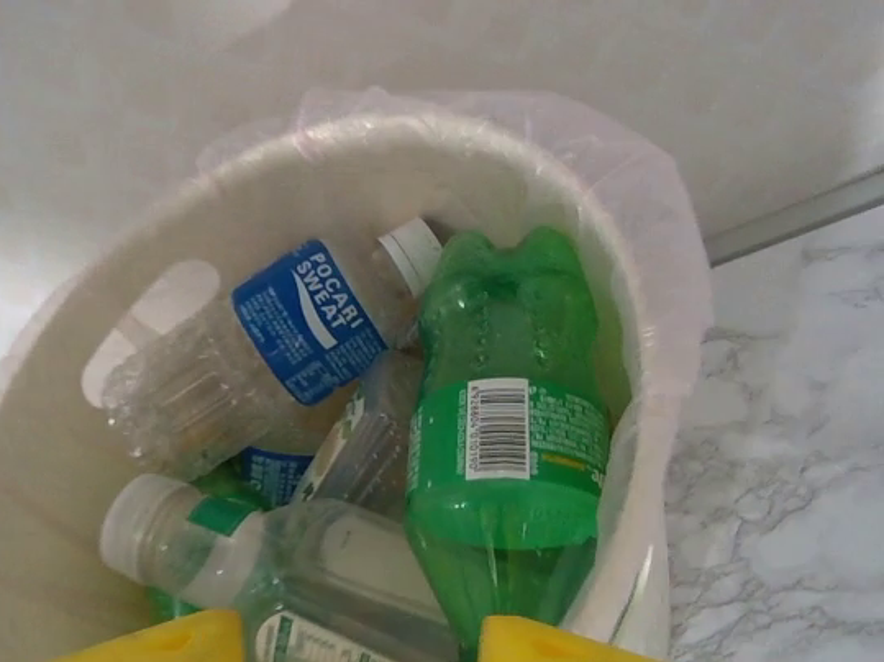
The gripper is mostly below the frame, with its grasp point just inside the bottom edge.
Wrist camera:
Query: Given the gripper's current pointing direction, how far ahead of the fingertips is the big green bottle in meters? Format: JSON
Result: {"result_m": 0.084}
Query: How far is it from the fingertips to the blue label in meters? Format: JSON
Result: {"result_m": 0.183}
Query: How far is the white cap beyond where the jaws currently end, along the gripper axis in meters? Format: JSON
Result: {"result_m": 0.112}
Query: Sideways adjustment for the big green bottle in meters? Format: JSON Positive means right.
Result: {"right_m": 0.039}
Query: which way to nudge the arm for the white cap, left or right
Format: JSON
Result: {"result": "left"}
